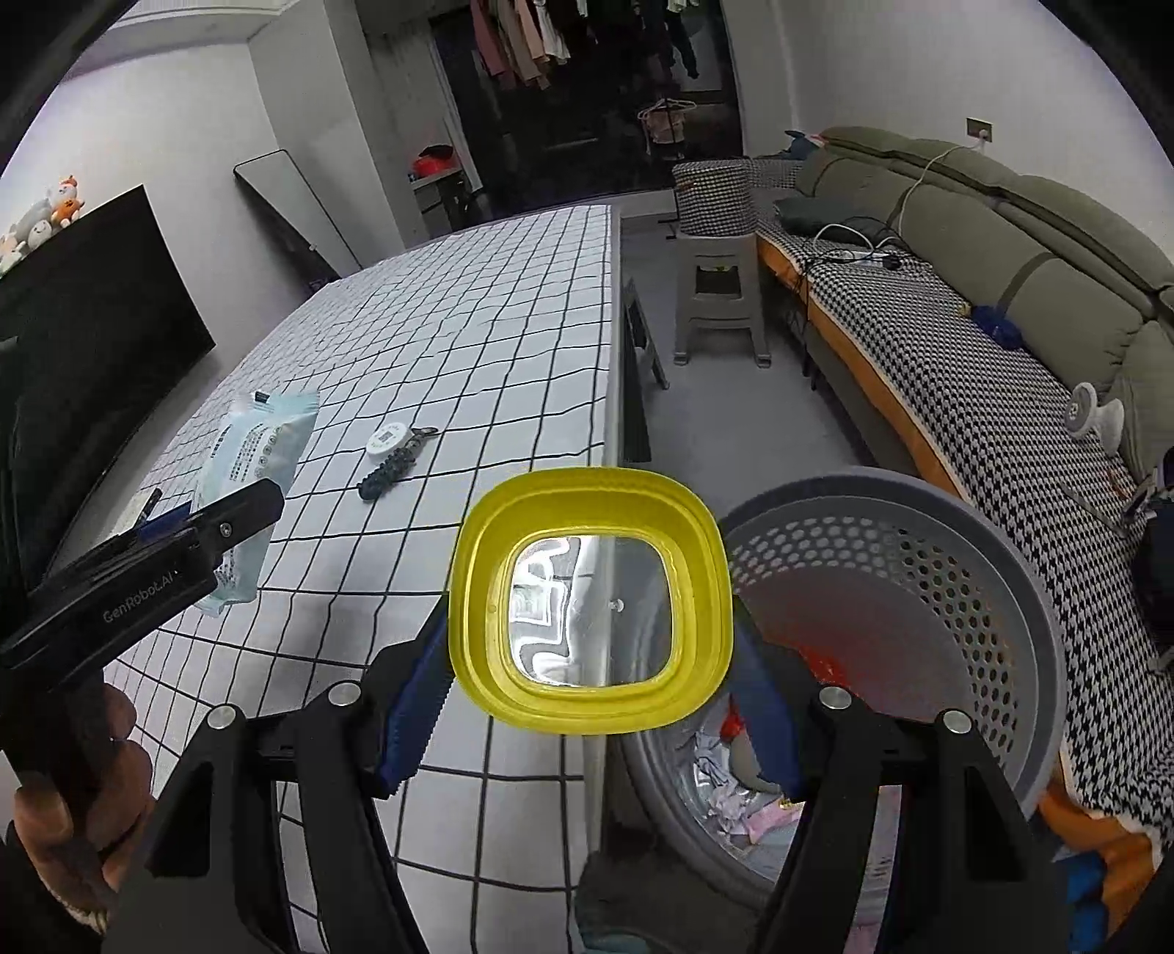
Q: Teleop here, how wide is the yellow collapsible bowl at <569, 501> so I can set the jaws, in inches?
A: roughly 2.7 in
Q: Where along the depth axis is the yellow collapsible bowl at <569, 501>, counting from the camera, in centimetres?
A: roughly 13.0 cm
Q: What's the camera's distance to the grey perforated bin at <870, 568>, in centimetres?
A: roughly 29.3 cm
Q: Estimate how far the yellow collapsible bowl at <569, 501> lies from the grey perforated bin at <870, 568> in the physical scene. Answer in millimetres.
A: roughly 278 mm
